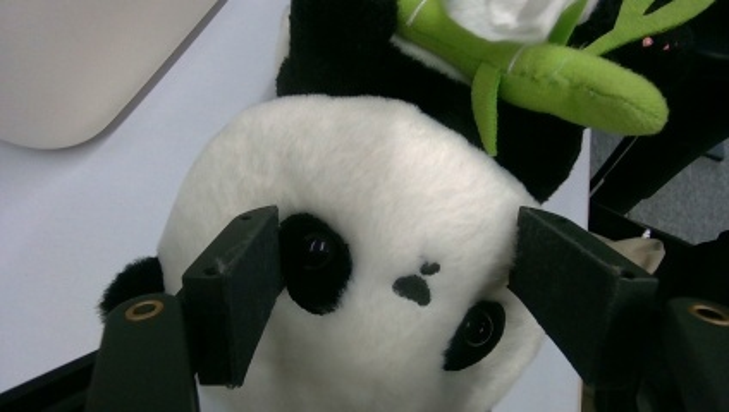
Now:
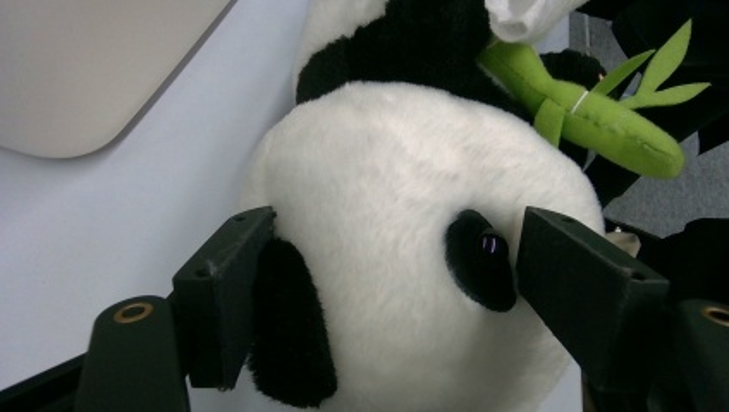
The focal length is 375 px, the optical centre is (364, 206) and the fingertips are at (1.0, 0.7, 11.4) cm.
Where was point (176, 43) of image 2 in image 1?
[167, 33]
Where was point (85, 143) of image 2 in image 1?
[75, 133]
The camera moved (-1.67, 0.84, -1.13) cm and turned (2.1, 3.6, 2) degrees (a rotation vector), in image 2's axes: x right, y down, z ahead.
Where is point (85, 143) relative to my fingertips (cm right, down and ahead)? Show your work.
Same point in image 1: (75, 133)
Lens distortion: small
Corrected for the turn = (75, 133) rotated by (-2.1, -3.6, -2) degrees = (35, 155)
Disparity in x = 35 − 85 = -50 px
Pixels from centre = 35 − 364 = -329 px
Depth = (focal length × move right − pixels from centre × move ahead) / disparity = (375 × (-1.67) − (-329) × (-1.13)) / (-50) = (-626.25 − 371.77) / (-50) = -998.02 / (-50) = 20.0 cm
Right of the camera ≈ -15.1 cm
Down from the camera ≈ -3.4 cm
From the fingertips = (right, down, depth) − fingertips = (-15.1, -3.4, 20.0) − (1.0, 0.7, 11.4) = (-16.1, -4.1, 8.6) cm
Between the fingers? no
